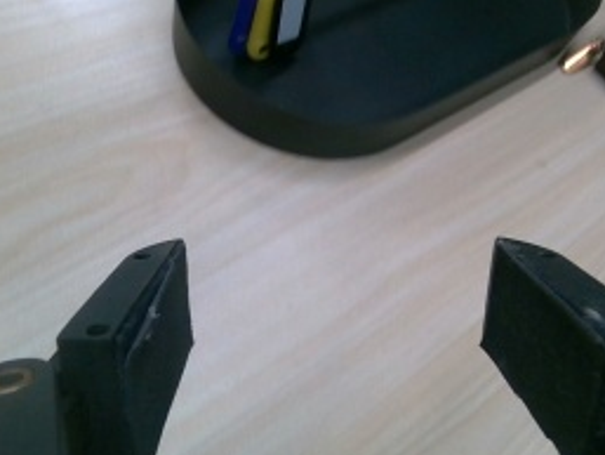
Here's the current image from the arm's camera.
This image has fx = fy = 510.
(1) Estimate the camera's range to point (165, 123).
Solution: The camera is 243 mm from point (165, 123).
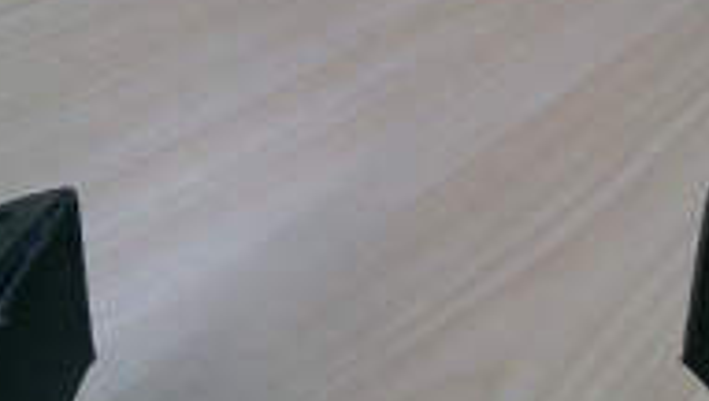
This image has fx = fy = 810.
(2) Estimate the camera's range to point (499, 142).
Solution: The camera is 192 mm from point (499, 142).
